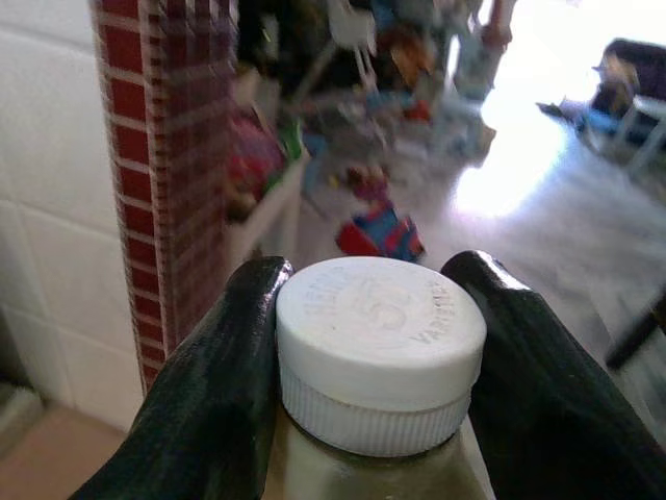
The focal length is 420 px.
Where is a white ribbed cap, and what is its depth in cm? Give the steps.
Position in the image: (380, 335)
Edges: (279, 356), (480, 356)
Apparent size = 480 − 279 = 201 px
Actual size ≈ 3.2 cm
Distance from the camera = focal length × actual size / apparent size = 420 × 3.2 / 201 = 6.7 cm
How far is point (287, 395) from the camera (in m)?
0.070
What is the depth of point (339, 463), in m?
0.066
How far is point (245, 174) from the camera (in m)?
0.870
